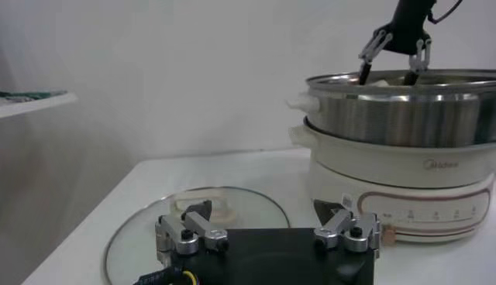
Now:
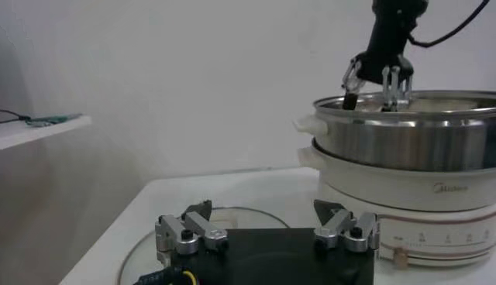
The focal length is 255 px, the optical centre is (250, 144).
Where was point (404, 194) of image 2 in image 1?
[395, 171]
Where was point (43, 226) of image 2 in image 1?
[30, 207]
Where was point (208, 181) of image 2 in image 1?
[198, 162]
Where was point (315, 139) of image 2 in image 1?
[306, 118]
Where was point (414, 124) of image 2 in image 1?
[406, 98]
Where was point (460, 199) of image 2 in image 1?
[450, 176]
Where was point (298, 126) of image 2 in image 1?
[290, 103]
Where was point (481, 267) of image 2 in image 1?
[465, 243]
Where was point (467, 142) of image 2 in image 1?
[460, 117]
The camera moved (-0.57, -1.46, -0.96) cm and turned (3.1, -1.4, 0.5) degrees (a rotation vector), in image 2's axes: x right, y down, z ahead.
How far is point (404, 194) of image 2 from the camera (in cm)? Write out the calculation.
Match in image 1: (395, 171)
Lens distortion: small
Without the rotation = (395, 171) rotated by (-3.1, 1.4, -0.5) degrees = (405, 184)
Parallax in y = 184 - 194 = -10 px
Pixels from centre = 184 - 144 = 40 px
Depth = (focal length × move down - pixels from centre × move ahead) / parallax = (255 × (-1.46) - 40 × (-0.96)) / (-10) = (-372.3 - (-38.4)) / (-10) = -333.9 / (-10) = 33.4 cm
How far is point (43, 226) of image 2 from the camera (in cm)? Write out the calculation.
Match in image 1: (30, 207)
Lens distortion: small
Without the rotation = (30, 207) rotated by (-3.1, 1.4, -0.5) degrees = (38, 222)
Parallax in x = 38 - 43 = -5 px, too small to triangulate
Estimated depth ≈ 80.0 cm
